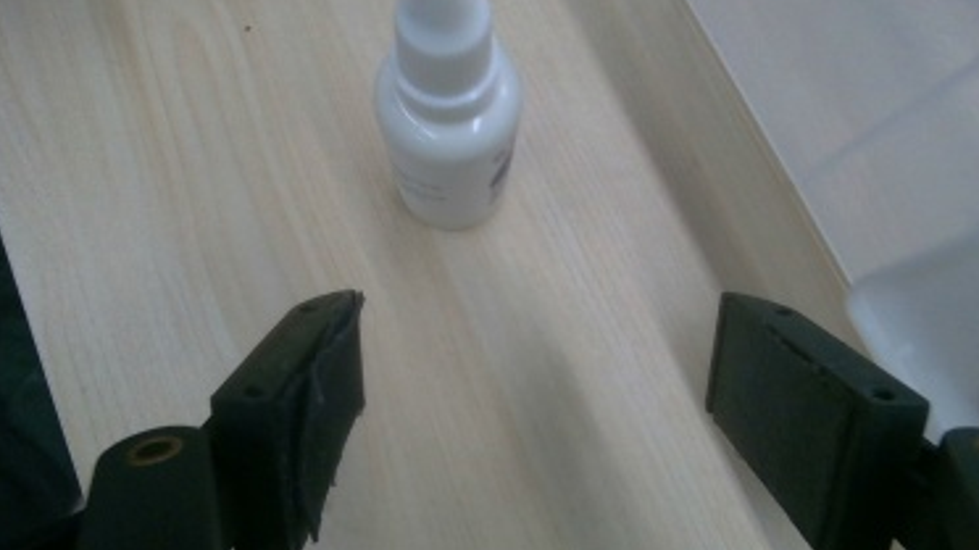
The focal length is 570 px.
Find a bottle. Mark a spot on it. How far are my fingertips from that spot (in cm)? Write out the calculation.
Where the fingertips would meet: at (528, 322), depth ≈ 11.2 cm
Bottle: at (448, 109), depth ≈ 11.3 cm
Ahead = object depth - fingertip depth = 11.3 - 11.2 = 0.1 cm
Right of the fingertips ≈ -1.6 cm
Down from the fingertips ≈ -4.2 cm
Straight-line distance = √(ahead² + right² + down²) = √(0.1² + (-1.6)² + (-4.2)²) = 4.5 cm
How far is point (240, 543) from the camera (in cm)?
7.0
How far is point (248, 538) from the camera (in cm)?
7.0
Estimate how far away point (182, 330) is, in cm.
15.4
